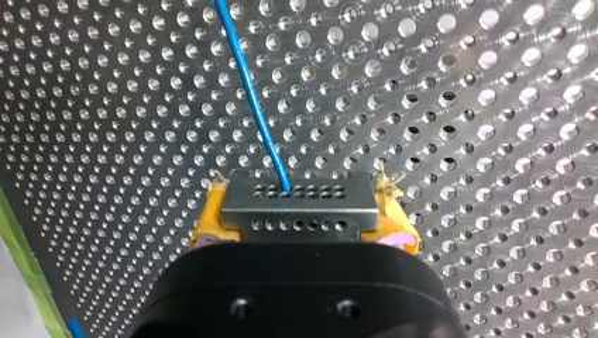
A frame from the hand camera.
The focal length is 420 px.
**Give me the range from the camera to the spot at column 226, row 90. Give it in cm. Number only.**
29.1

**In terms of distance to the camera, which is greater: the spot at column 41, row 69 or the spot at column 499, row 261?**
spot at column 41, row 69

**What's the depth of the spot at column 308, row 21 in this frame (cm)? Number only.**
24.9

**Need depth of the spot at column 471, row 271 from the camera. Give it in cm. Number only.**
28.9

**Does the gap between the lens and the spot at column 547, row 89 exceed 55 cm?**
nope

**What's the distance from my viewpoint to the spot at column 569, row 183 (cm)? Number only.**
24.2

